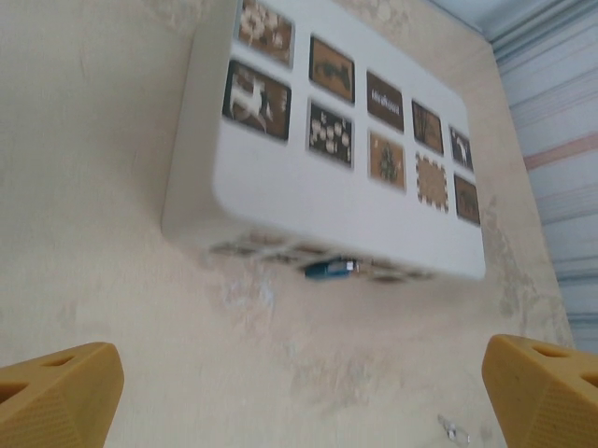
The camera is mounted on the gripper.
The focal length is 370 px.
viewer distance to the box located at (308,195): 198 mm
pixel (208,240) depth (from camera): 222 mm
straight-line distance the blue padlock located at (329,269) to the box located at (308,195): 80 mm
camera distance the blue padlock located at (329,269) minus pixel (210,147): 82 mm
pixel (279,427) range from camera: 247 mm
